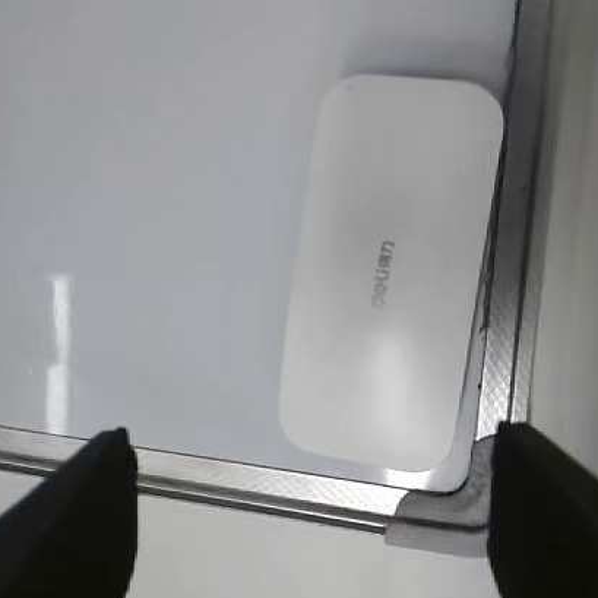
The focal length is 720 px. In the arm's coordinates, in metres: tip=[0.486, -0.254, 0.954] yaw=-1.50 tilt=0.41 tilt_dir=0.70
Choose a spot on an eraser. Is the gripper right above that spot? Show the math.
Eraser: at (389, 282)
Where the gripper would land: (395, 362)
Gap right in the image: about -0.003 m
Gap up in the image: about 0.027 m
Image right, in the arm's axes = (cos(yaw), sin(yaw)) = (cos(-1.50), sin(-1.50)) = (0.071, -0.997)
Image up, in the arm's axes = (-sin(yaw), cos(yaw)) = (0.997, 0.071)
Move = gap right * image right + gap up * image up = -0.003 * (0.071, -0.997) + 0.027 * (0.997, 0.071) = (0.027, 0.005) m
New position = tip + move = (0.486, -0.254) + (0.027, 0.005) = (0.513, -0.249) m
Length of the move = sqrt(0.027^2 + 0.005^2) = 0.027 m
Lined up (within 0.02 m)? 0.027 >= 0.02, so no
